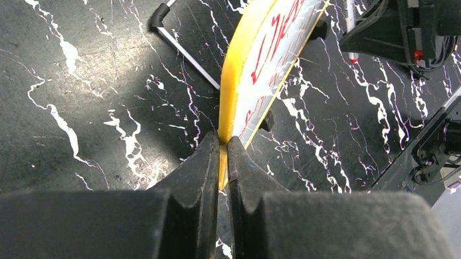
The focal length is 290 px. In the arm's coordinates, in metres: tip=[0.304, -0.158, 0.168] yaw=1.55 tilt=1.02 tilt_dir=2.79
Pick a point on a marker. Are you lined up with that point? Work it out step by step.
Marker: at (349, 24)
Where the gripper would land if it went straight down: (151, 130)
Gap right in the picture ≈ 0.195 m
Gap up in the picture ≈ 0.116 m
Picture right, in the arm's axes = (cos(yaw), sin(yaw)) = (cos(1.55), sin(1.55)) = (0.021, 1.000)
Picture up, in the arm's axes = (-sin(yaw), cos(yaw)) = (-1.000, 0.021)
Move = gap right * picture right + gap up * picture up = 0.195 * (0.021, 1.000) + 0.116 * (-1.000, 0.021) = (-0.112, 0.197) m
Goal = tip + move = (0.304, -0.158) + (-0.112, 0.197) = (0.192, 0.039) m
Length of the move = sqrt((-0.112)^2 + 0.197^2) = 0.227 m
Lined up (within 0.02 m)? 0.227 >= 0.02, so no
